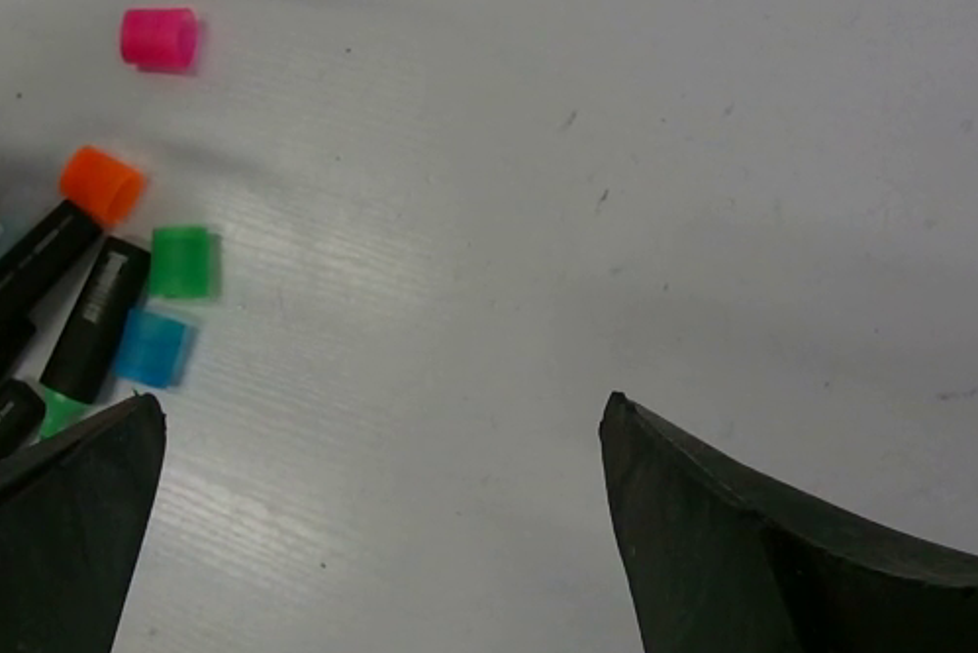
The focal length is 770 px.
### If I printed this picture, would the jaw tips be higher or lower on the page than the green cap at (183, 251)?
lower

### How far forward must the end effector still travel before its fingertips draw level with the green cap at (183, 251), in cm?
about 15.9 cm

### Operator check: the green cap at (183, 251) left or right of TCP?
left

